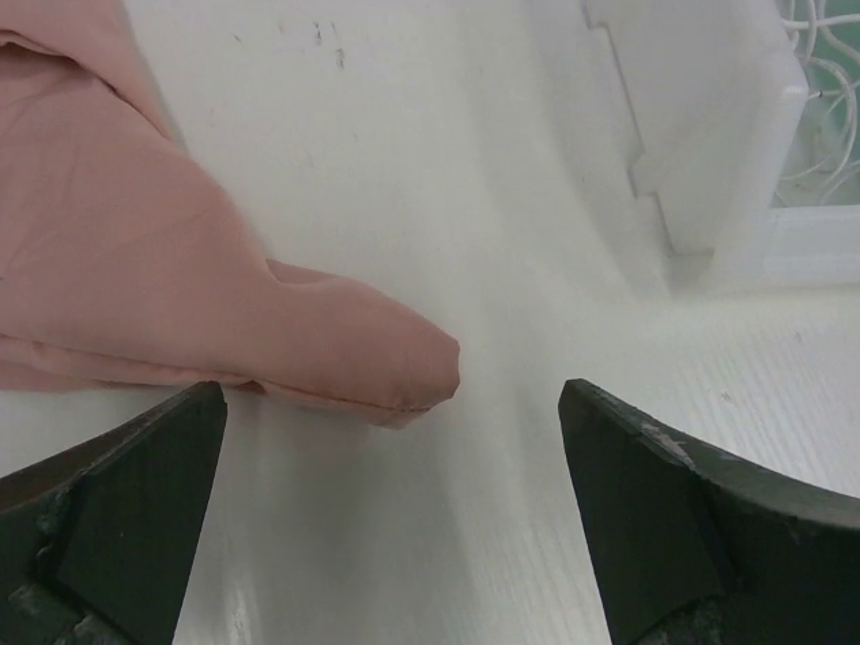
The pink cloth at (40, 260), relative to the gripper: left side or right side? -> left
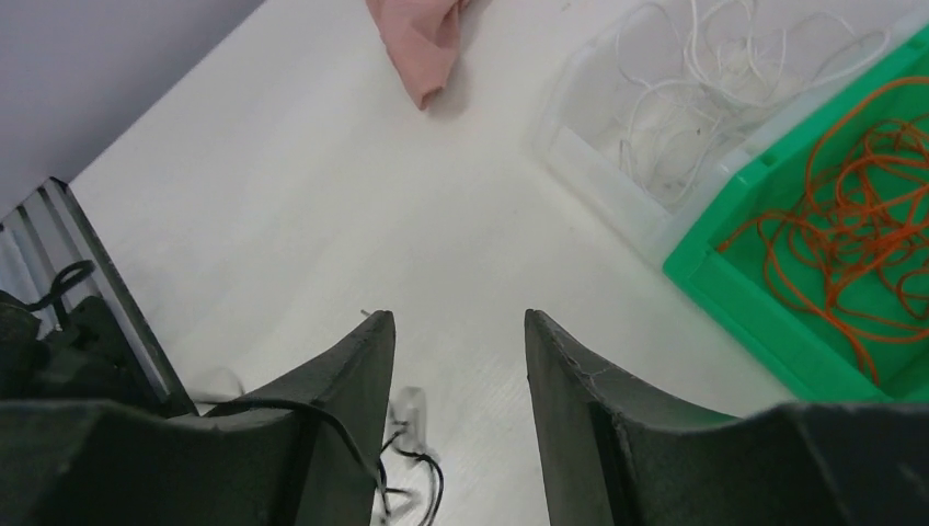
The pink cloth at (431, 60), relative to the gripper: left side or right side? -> left
